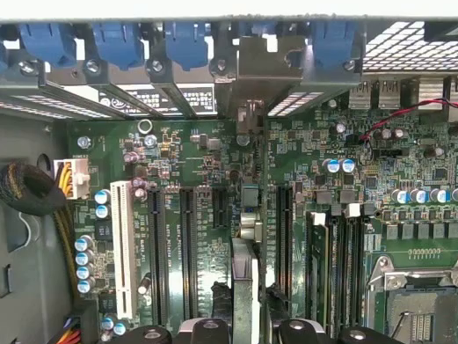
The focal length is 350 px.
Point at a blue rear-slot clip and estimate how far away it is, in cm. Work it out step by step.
Location: (188, 41)
Opposite edges: (165, 46), (207, 46)
Span in pixels = 207 − 165 = 42 px
Actual span ≈ 1.1 cm
Depth = focal length × actual span / span in pixels = 350 × 1.1 / 42 = 9.2 cm
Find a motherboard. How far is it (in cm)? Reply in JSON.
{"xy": [207, 213], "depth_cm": 22.4}
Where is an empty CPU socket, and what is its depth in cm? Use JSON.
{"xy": [421, 314], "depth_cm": 23.3}
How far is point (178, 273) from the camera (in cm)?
22.7
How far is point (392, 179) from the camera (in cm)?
22.5
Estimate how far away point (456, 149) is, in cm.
22.4
